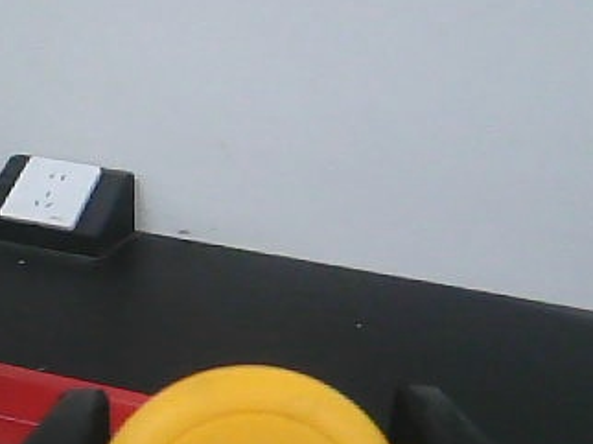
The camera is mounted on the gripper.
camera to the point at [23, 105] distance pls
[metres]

1.006 metres

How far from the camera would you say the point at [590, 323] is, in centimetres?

88.8 centimetres

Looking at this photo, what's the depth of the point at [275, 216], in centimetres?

97.0 centimetres

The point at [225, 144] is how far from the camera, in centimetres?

95.7 centimetres

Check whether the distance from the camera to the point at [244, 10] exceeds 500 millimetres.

yes

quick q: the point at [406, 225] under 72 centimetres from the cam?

no

